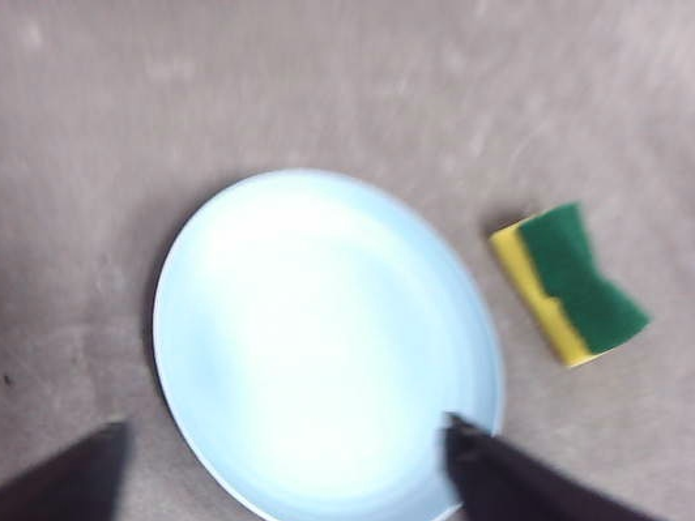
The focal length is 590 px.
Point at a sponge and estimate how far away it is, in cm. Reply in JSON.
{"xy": [574, 281], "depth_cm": 40.0}
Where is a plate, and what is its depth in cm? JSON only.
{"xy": [323, 353], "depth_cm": 32.8}
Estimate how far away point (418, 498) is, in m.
0.310
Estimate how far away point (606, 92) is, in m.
0.568
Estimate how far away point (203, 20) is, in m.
0.394
